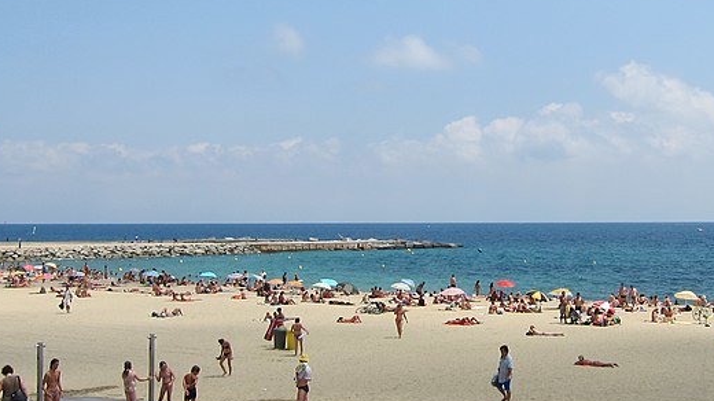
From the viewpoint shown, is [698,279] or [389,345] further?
[698,279]

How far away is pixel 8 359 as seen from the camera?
88.7ft

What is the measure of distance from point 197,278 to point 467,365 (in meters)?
48.7

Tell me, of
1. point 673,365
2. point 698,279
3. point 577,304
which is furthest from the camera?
point 698,279

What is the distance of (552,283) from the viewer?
68689 millimetres

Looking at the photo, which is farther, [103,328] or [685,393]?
[103,328]

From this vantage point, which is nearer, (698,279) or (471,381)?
(471,381)

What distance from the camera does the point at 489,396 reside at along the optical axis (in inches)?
804

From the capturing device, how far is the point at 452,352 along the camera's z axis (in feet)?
91.3

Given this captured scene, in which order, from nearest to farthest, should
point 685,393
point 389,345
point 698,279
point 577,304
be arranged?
point 685,393 < point 389,345 < point 577,304 < point 698,279

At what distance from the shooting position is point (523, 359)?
26.3 meters

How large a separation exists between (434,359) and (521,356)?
2.54 metres

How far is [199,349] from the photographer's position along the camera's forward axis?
29.0 m

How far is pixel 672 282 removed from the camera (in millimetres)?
68000

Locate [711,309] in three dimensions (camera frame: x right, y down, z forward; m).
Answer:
(15.92, 4.97, 41.75)

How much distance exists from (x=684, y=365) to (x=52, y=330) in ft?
68.8

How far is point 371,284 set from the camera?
67675 mm

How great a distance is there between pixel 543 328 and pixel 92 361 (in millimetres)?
15505

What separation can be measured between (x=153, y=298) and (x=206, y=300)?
3331 millimetres

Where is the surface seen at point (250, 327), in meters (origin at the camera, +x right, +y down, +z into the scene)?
(-3.65, 4.44, 34.93)

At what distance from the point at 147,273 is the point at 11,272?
8.80 meters

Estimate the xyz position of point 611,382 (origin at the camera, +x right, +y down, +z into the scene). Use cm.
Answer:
(592, 424, 2198)

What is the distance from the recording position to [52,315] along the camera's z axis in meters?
40.1
